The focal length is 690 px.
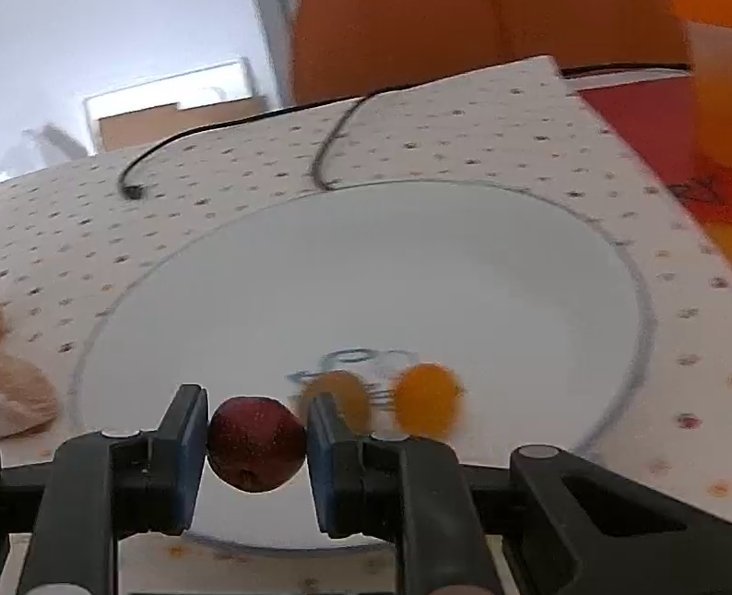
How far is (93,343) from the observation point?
0.26 m

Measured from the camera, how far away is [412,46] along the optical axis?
27.41 inches

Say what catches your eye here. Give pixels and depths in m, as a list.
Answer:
- small dark red fruit [257, 443]: 0.119 m

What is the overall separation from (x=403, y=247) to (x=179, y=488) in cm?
23.0

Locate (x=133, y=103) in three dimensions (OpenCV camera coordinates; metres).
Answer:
(-0.613, -0.514, 1.707)

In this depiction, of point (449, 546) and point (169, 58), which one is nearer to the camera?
point (449, 546)

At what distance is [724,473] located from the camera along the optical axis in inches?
7.80

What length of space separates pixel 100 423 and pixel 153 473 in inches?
5.71

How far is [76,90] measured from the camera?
169.6cm

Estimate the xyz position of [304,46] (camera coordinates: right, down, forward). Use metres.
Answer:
(-0.058, -0.254, 0.667)

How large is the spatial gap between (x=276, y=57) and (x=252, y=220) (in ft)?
4.86

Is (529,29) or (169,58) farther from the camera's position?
(169,58)

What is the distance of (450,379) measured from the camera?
229 millimetres

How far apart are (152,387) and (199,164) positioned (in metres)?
0.28

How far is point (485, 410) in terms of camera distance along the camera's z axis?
0.24 m

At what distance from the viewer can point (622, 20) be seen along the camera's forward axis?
0.68m

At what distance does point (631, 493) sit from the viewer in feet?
0.27
